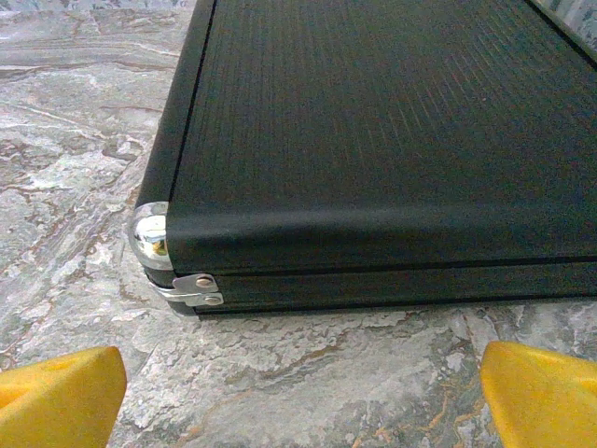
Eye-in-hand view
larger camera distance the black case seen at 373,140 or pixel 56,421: black case seen at 373,140
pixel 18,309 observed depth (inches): 7
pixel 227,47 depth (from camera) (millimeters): 173
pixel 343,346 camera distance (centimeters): 16
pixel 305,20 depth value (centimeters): 19
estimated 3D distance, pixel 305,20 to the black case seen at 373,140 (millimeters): 101
